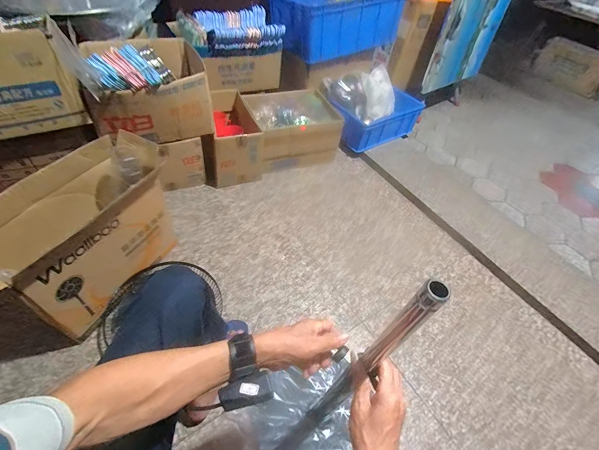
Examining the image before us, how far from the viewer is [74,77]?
827 mm

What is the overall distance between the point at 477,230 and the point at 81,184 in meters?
1.41

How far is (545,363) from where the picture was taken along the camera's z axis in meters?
0.99

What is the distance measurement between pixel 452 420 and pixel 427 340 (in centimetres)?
21.7

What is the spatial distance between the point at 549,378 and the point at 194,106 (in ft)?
4.72

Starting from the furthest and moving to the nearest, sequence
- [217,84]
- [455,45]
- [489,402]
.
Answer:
[455,45], [217,84], [489,402]

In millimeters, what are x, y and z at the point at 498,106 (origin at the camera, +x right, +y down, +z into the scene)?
(1341, -802, 2059)

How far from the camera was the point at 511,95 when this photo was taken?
2198 millimetres

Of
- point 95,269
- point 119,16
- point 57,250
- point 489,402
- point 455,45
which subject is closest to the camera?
point 57,250

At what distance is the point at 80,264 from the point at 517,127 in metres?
2.38

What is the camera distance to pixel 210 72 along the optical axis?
1.25m

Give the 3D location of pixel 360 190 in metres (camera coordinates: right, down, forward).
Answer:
(0.280, -0.161, 1.405)

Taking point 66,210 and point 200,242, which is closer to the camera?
point 66,210

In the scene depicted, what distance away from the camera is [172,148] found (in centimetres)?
109.7

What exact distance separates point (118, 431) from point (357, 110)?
62.80 inches

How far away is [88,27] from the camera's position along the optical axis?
926 mm

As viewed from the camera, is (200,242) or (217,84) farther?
(217,84)

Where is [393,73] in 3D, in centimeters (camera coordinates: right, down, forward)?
(54.1, -87.4, 173.0)

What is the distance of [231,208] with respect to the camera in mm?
1241

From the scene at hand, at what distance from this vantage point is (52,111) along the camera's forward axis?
2.657ft

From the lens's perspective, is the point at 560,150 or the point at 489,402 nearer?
the point at 489,402

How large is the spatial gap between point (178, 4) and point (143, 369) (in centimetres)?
162.4

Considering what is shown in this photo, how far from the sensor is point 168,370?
0.37 meters
